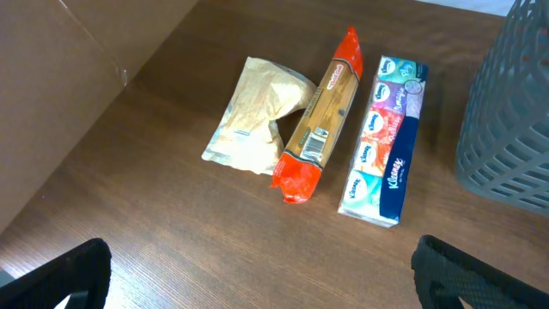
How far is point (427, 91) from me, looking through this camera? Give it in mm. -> 481 mm
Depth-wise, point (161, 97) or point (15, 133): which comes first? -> point (15, 133)
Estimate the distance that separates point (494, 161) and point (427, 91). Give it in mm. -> 217 mm
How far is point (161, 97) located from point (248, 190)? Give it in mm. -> 277 mm
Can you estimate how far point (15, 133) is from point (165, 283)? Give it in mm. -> 337 mm
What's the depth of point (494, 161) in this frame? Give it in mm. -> 301 mm
